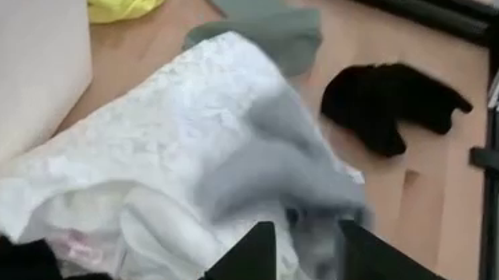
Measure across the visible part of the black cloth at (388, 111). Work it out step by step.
Real span ≈ 10.5 cm
Endpoints: (364, 144), (419, 71)
Apparent span = √((419 − 364)² + (144 − 71)²) = 91 px
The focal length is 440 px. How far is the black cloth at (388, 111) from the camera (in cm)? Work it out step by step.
Distance = focal length × real span ÷ apparent span = 440 × 10.5 ÷ 91 = 50.8 cm
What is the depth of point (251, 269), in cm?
7.7
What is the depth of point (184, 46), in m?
0.532
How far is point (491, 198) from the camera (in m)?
0.496
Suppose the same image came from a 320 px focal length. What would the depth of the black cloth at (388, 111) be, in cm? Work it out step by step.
Distance = focal length × real span ÷ apparent span = 320 × 10.5 ÷ 91 = 36.9 cm
